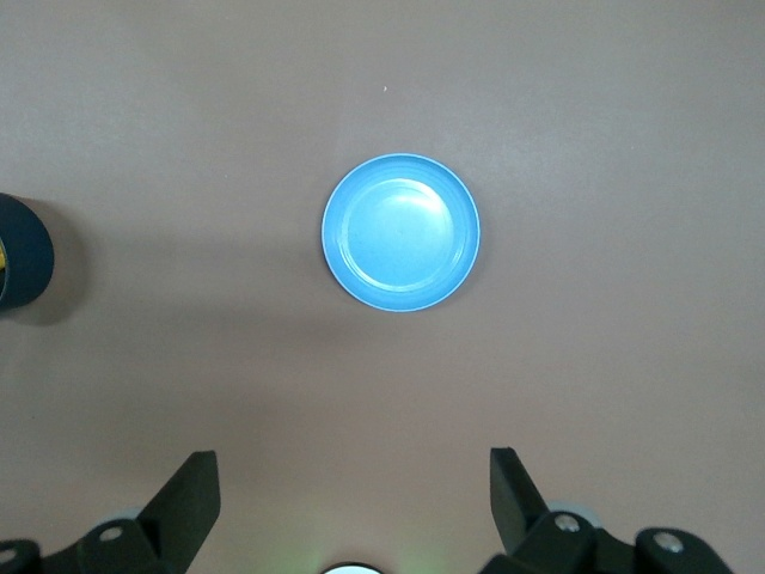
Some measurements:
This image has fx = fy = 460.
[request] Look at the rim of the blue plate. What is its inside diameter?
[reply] 18.3cm
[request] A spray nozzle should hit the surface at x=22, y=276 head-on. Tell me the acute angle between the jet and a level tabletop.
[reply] 6 degrees
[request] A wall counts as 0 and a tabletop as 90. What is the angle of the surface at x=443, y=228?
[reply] 89 degrees
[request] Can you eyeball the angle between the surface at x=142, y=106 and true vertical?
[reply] 90 degrees
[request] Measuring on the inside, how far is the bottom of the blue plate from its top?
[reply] 1.4cm
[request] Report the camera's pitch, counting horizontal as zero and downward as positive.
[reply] 78 degrees
